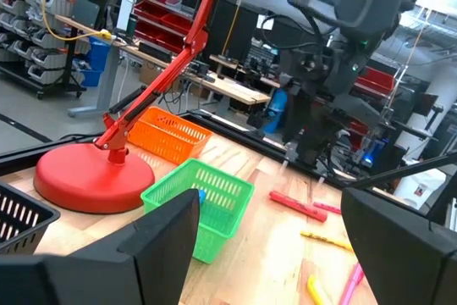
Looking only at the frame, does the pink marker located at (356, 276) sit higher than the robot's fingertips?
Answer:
Nope.
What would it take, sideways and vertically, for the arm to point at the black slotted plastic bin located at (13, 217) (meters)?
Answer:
Left: 0.226 m, then down: 0.083 m.
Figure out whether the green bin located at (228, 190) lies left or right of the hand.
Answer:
Left.
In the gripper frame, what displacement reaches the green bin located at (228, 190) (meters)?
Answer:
Left: 0.044 m, then down: 0.147 m, then forward: 0.297 m.
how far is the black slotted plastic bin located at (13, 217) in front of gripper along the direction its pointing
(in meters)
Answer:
0.117 m.
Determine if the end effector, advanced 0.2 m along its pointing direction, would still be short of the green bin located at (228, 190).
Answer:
Yep.
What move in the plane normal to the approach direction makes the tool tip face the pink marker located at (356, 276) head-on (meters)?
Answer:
Right: 0.152 m, then down: 0.256 m.
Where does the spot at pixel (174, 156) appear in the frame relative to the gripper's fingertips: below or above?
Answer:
Above.
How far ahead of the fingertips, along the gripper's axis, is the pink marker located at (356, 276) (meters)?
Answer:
0.227 m.
